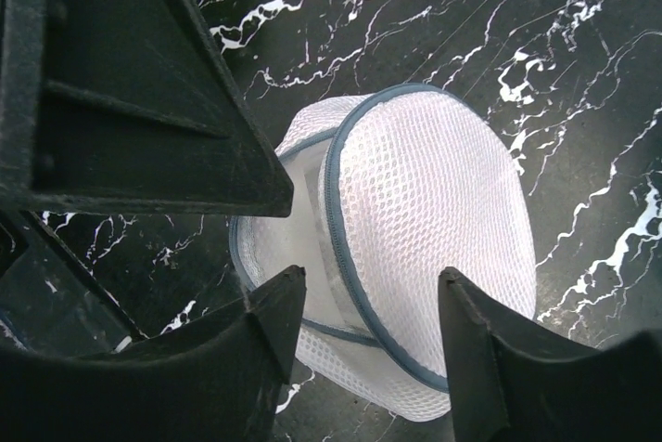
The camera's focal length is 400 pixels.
Prompt: Is the laundry bag at (x=410, y=206) beyond where the jaws end up after a 2 cm advance along their pointing direction? Reply YES or NO.
Response: YES

Prompt: Does the laundry bag at (x=410, y=206) lie on the left-hand or right-hand side of the gripper?
Response: right

